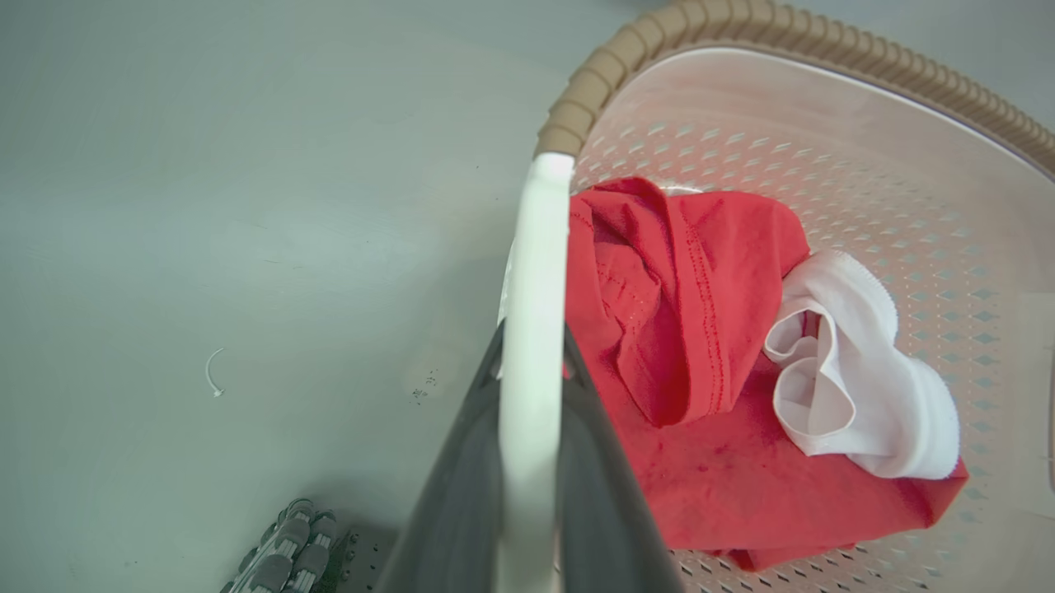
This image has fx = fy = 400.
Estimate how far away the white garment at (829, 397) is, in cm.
17.0
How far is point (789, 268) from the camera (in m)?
0.201
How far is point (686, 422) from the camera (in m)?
0.185
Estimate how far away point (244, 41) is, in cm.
30.5
